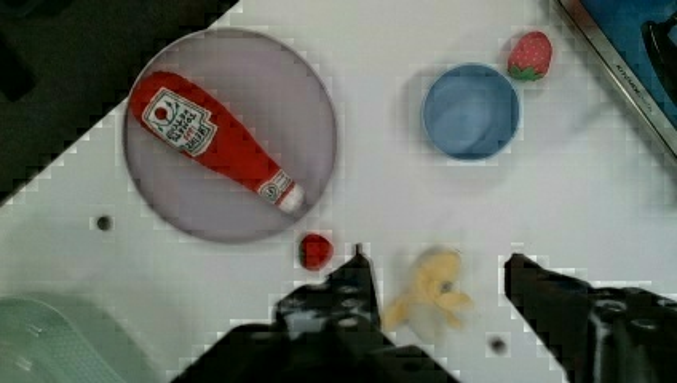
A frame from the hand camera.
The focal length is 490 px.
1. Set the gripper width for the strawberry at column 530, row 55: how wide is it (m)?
0.047 meters.
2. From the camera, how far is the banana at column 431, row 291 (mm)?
595 millimeters.
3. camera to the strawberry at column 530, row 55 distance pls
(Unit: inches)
22.2 inches.
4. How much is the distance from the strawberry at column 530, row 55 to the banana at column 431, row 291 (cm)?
29.9 centimeters.
